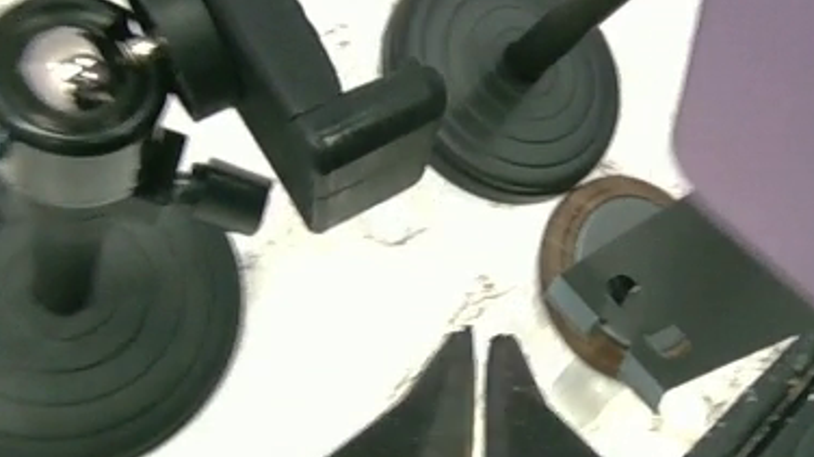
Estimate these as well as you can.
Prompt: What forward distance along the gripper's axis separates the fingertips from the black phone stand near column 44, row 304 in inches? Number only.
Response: 2.8

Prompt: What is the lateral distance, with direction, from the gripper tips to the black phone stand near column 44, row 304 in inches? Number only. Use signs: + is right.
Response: -5.5

